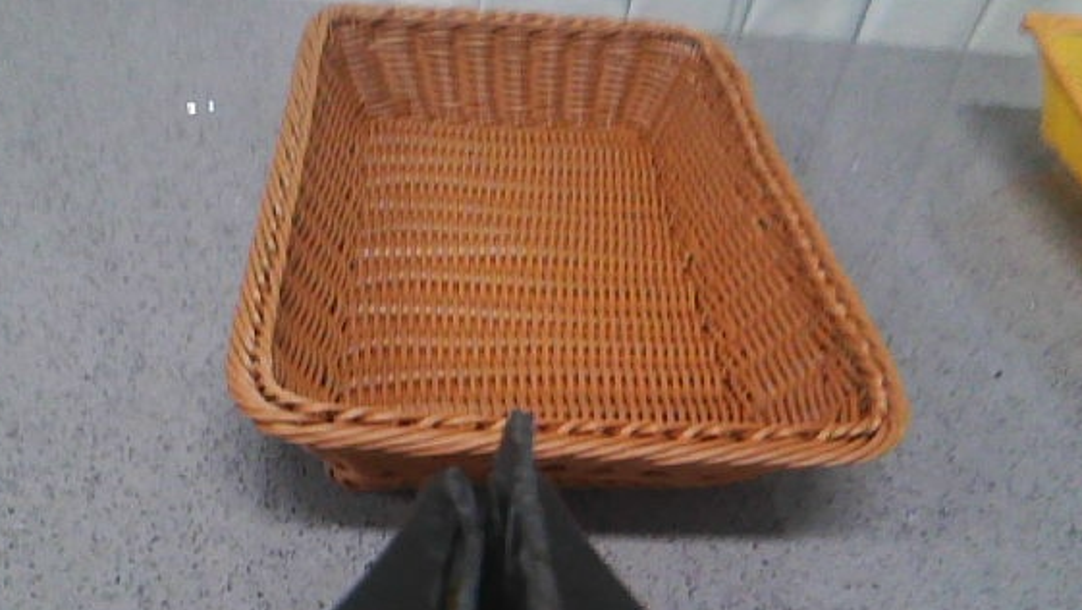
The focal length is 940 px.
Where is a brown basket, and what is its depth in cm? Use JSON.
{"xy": [544, 215], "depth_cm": 50.5}
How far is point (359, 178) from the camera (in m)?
0.512
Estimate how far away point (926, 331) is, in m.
0.485
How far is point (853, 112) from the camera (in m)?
0.665
